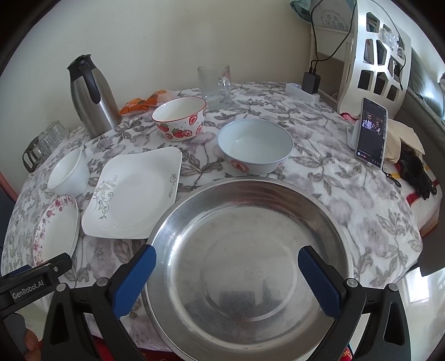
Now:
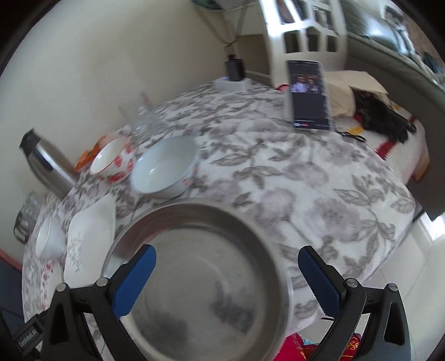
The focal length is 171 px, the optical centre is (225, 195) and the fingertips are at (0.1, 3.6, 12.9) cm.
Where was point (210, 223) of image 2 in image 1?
[291, 210]
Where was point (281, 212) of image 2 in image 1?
[342, 218]
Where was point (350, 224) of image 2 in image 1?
[382, 244]
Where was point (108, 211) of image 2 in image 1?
[170, 164]
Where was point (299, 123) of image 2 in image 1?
[360, 153]
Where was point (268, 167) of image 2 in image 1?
[335, 179]
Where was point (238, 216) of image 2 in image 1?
[323, 210]
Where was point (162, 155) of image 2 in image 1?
[247, 132]
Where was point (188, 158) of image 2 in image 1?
[283, 146]
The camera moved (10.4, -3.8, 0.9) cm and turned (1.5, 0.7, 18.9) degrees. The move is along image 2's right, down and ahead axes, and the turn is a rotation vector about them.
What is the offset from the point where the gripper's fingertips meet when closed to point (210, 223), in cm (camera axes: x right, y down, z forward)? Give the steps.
Match in image 1: (291, 210)
Lens distortion: small
With the camera's turn undone = (291, 210) rotated by (-1.5, -0.7, -18.9) degrees = (291, 193)
Parallax in x = 291 - 210 = 81 px
Pixels from centre = 291 - 225 = 66 px
Depth = (focal length * move right - pixels from centre * move ahead) / parallax = (171 * 10.4 - 66 * 0.9) / 81 = (1778.4 - 59.4) / 81 = 1719 / 81 = 21.2 cm
Right of the camera = (x - centre x) * depth / focal length = (210 - 225) * 21.2 / 171 = -1.9 cm
Down from the camera = (y - centre y) * depth / focal length = (223 - 195) * 21.2 / 171 = 3.5 cm
Offset = (right, down, depth) - fingertips = (-1.9, 3.5, 21.2) - (0.1, 3.6, 12.9) = (-2.0, -0.1, 8.3) cm
Is that point where the fingertips would close? no
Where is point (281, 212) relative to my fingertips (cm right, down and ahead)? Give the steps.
Match in image 1: (342, 218)
Lens distortion: too large to triangulate
Depth by eye ≈ 20.3 cm
Right of the camera ≈ 6.9 cm
Down from the camera ≈ 2.0 cm
Offset = (right, down, depth) - fingertips = (6.9, 2.0, 20.3) - (0.1, 3.6, 12.9) = (6.8, -1.6, 7.4) cm
Is that point where the fingertips would close? no
